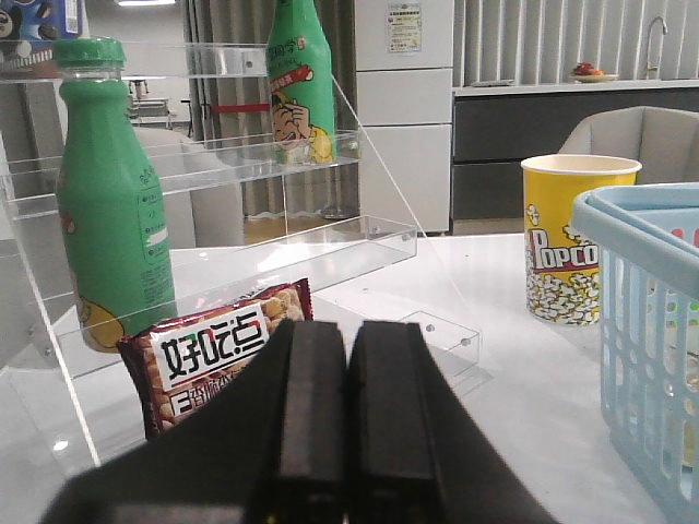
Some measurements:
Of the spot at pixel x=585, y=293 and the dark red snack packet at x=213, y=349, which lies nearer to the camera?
the dark red snack packet at x=213, y=349
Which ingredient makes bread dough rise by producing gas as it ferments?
Yeast
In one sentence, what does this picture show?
A robot's gripper faces a white table with bottles and a snack packet on a clear rack, next to a popcorn tub and a plastic basket.
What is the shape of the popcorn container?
A round tub, wider at the top
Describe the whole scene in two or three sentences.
A clear tiered rack stands on a white table, holding green bottles and a dark red snack packet with Chinese writing. To the right are a yellow popcorn tub and a pale blue basket, and dark gripper fingers reach in from the bottom. Behind the table are white cabinets, a dark counter and a light-coloured chair.
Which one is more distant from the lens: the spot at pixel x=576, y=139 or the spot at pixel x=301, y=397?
the spot at pixel x=576, y=139
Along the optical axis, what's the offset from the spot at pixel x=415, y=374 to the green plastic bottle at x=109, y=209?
253 mm
